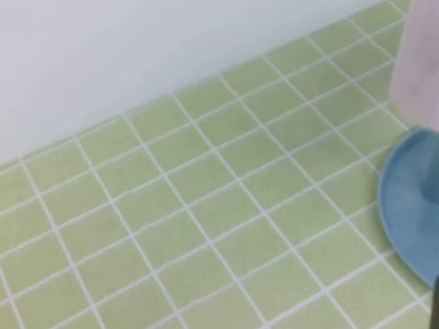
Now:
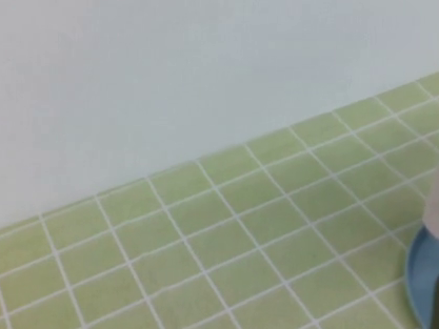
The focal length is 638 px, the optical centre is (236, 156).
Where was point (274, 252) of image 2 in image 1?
[252, 184]
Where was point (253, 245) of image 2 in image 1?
[232, 177]
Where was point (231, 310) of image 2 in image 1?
[213, 242]
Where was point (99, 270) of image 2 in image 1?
[83, 210]
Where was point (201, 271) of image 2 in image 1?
[183, 206]
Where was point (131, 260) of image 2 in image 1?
[113, 198]
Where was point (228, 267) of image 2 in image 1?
[209, 200]
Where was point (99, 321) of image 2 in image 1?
[87, 259]
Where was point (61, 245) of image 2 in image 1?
[44, 186]
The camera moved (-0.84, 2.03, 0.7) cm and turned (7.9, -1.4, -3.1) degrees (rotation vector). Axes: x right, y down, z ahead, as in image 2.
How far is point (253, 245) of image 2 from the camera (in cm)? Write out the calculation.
Same point in image 1: (232, 177)
Lens distortion: small
Corrected for the turn = (232, 177) rotated by (-7.9, 1.4, 3.1) degrees = (244, 266)
Parallax in y = 266 - 245 = 21 px
Pixels from centre = 266 - 156 = 110 px
Depth = (focal length * move down - pixels from centre * move ahead) / parallax = (638 * 2.03 - 110 * 0.7) / 21 = (1295.14 - 77) / 21 = 1218.14 / 21 = 58.0 cm
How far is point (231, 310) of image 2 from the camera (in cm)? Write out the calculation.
Same point in image 1: (213, 242)
Lens distortion: small
Corrected for the turn = (213, 242) rotated by (-7.9, 1.4, 3.1) degrees = (221, 333)
Parallax in y = 333 - 310 = 23 px
Pixels from centre = 333 - 156 = 177 px
Depth = (focal length * move down - pixels from centre * move ahead) / parallax = (638 * 2.03 - 177 * 0.7) / 23 = (1295.14 - 123.9) / 23 = 1171.24 / 23 = 50.9 cm
